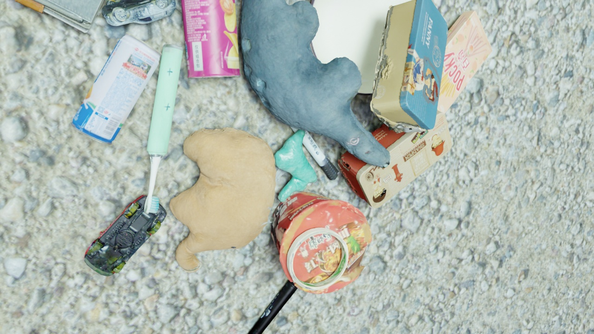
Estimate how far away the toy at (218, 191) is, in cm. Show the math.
Opposite edges: (198, 130), (198, 269)
Actual span ≈ 19.6 cm
Span in the image = 269 - 130 = 139 px
Focal length ≈ 430 px
Distance = focal length × actual span / span in the image = 430 × 19.6 / 139 = 60.6 cm
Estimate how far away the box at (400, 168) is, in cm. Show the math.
Opposite edges: (351, 188), (446, 118)
Actual span ≈ 18.6 cm
Span in the image = √((446 - 351)² + (188 - 118)²) = 118 px
Distance = focal length × actual span / span in the image = 430 × 18.6 / 118 = 67.8 cm
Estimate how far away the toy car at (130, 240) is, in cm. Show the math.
Opposite edges: (157, 198), (92, 269)
Actual span ≈ 13.1 cm
Span in the image = √((157 - 92)² + (269 - 198)²) = 96 px
Distance = focal length × actual span / span in the image = 430 × 13.1 / 96 = 58.7 cm
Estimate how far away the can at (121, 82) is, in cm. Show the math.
Opposite edges: (144, 43), (89, 136)
Actual span ≈ 13.6 cm
Span in the image = √((144 - 89)² + (136 - 43)²) = 108 px
Distance = focal length × actual span / span in the image = 430 × 13.6 / 108 = 54.1 cm
